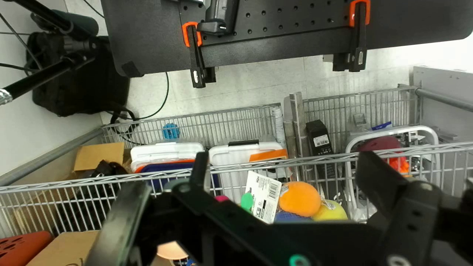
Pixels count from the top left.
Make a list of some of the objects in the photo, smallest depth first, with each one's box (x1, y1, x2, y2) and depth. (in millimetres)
black and orange clamp: [333, 0, 371, 72], 413 mm
black and orange clamp: [182, 22, 216, 88], 445 mm
orange plush ball: [279, 181, 321, 217], 529 mm
yellow ball: [312, 200, 348, 221], 533 mm
orange plastic container: [0, 231, 53, 266], 613 mm
cardboard box: [27, 231, 172, 266], 615 mm
cardboard box: [6, 143, 131, 234], 836 mm
black box: [306, 120, 344, 201], 1036 mm
black backpack: [26, 33, 131, 116], 1066 mm
metal wire basket: [102, 103, 280, 148], 1276 mm

